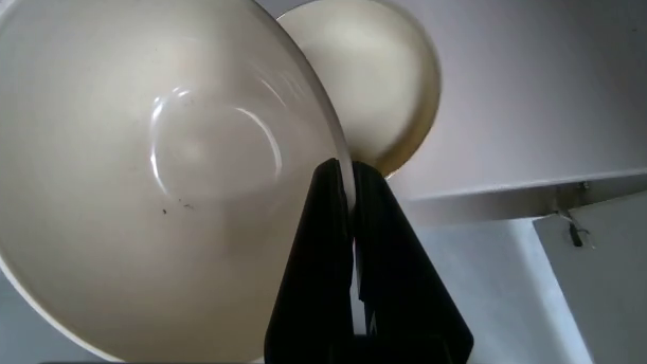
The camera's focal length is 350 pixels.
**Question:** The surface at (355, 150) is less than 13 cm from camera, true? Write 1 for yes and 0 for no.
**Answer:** 0

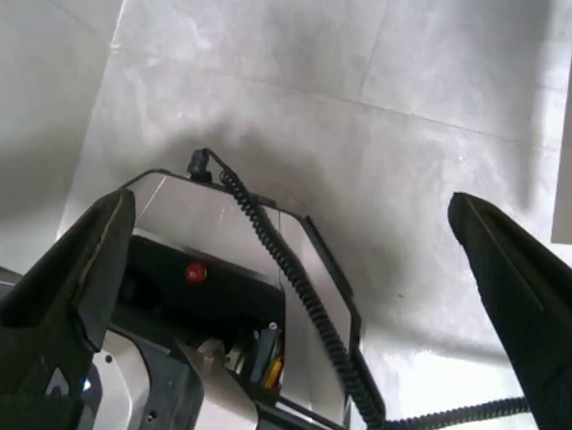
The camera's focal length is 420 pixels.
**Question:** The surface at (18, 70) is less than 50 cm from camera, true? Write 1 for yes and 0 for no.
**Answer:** 0

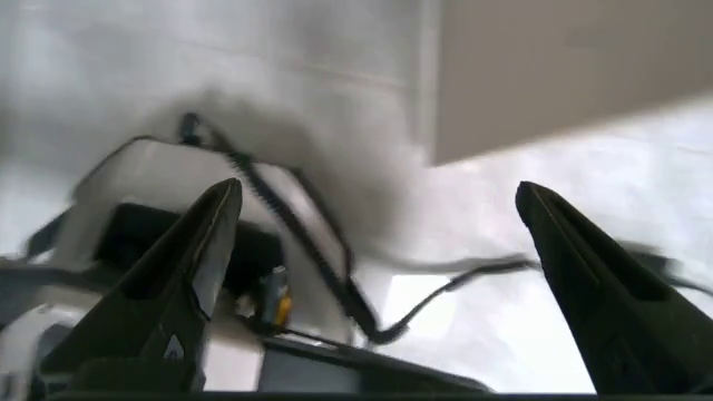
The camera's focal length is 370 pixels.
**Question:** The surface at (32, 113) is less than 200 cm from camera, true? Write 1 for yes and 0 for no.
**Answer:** 1

